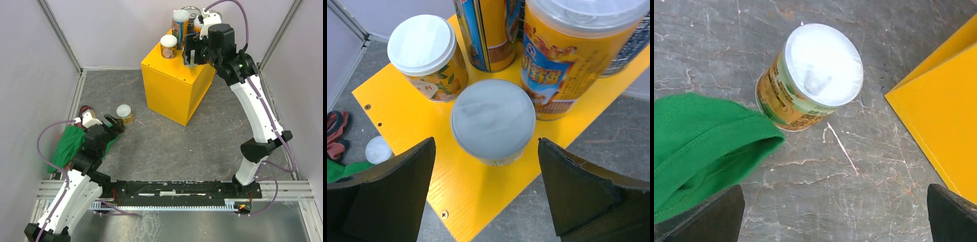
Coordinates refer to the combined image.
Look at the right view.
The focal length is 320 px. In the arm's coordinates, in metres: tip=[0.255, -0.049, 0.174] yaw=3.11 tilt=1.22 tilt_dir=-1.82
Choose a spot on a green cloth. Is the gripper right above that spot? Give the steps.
Green cloth: at (656, 159)
Spot straight below the gripper: (741, 216)
Offset right in the image: about -0.074 m
Offset up in the image: about 0.034 m
Image right, in the arm's axes = (cos(yaw), sin(yaw)) = (cos(3.11), sin(3.11)) = (-1.000, 0.032)
Image up, in the arm's axes = (-sin(yaw), cos(yaw)) = (-0.032, -1.000)
Move = offset right * image right + offset up * image up = -0.074 * (-1.000, 0.032) + 0.034 * (-0.032, -1.000) = (0.073, -0.036) m
Target = tip + move = (0.255, -0.049) + (0.073, -0.036) = (0.328, -0.085) m
Distance to move = sqrt(0.073^2 + (-0.036)^2) = 0.081 m
Lined up (within 0.02 m)? 0.081 >= 0.02, so no
